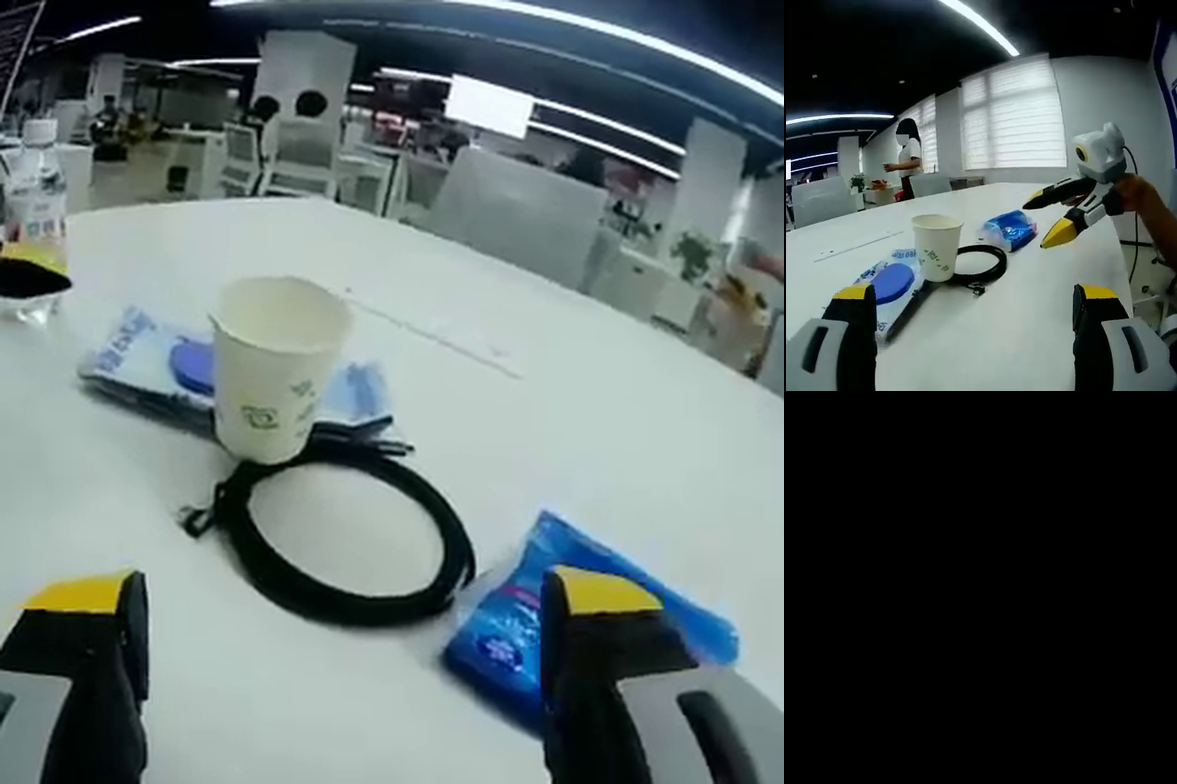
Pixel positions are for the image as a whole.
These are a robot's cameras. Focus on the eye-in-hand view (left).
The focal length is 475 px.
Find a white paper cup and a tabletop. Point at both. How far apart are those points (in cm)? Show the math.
White paper cup: at (278, 368), depth: about 20.7 cm
Tabletop: at (27, 495), depth: about 20.6 cm
Gap across the image: about 15.3 cm
Depth gap = 20.7 - 20.6 = 0.1 cm
Straight-line distance = sqrt(gap across the image^2 + depth gap^2) = sqrt(15.3^2 + 0.1^2) = 15.3 cm
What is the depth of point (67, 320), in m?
0.381
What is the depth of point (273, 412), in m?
0.227
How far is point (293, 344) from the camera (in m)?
0.252
